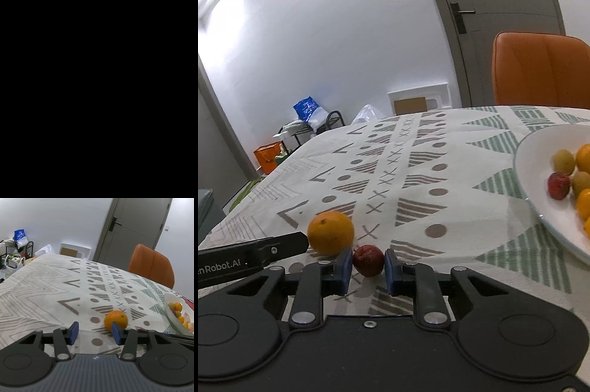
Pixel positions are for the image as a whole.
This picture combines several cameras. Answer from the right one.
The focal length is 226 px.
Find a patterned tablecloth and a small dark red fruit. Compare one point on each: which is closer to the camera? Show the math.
Patterned tablecloth: pixel (424, 169), depth ≈ 25.9 cm
Small dark red fruit: pixel (367, 259), depth ≈ 12.6 cm
Compare the depths: 12.6 < 25.9
Closer to the camera: small dark red fruit
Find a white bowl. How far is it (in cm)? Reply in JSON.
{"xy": [526, 180], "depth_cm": 14.9}
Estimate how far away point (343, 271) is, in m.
0.099
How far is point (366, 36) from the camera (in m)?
1.308
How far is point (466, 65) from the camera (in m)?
1.214
